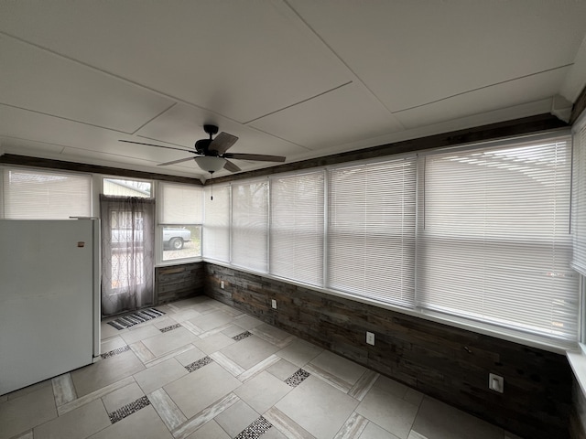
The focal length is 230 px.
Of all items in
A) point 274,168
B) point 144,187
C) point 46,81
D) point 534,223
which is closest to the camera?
point 46,81

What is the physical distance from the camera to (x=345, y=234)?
279cm

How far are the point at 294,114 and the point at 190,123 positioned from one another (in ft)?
3.16

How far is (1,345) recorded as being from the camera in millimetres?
2176

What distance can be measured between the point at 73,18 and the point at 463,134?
268cm

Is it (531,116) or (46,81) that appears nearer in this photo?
(46,81)

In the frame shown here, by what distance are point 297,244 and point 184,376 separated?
6.48 ft

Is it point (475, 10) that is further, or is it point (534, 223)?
point (534, 223)

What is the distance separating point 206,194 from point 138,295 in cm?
228

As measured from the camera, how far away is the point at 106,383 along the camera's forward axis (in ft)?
7.69

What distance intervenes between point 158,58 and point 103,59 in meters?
0.31

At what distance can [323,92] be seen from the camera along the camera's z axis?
1.60 meters

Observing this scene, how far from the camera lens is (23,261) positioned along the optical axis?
2.30 meters

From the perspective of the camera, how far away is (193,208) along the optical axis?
493 cm

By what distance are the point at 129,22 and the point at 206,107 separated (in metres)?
0.81

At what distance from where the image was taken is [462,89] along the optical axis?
1.53 meters

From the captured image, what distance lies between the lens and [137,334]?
131 inches

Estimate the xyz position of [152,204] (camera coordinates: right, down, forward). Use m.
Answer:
(-2.61, -0.28, 4.27)

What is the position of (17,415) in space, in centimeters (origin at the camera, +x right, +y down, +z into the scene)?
(-232, 166, 194)

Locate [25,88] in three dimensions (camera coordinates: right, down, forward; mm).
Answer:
(-1784, -875, 1534)

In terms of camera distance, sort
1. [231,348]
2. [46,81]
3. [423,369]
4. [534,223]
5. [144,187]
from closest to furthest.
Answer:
[46,81]
[534,223]
[423,369]
[231,348]
[144,187]

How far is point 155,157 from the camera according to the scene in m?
3.42

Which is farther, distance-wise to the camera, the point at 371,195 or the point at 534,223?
the point at 371,195
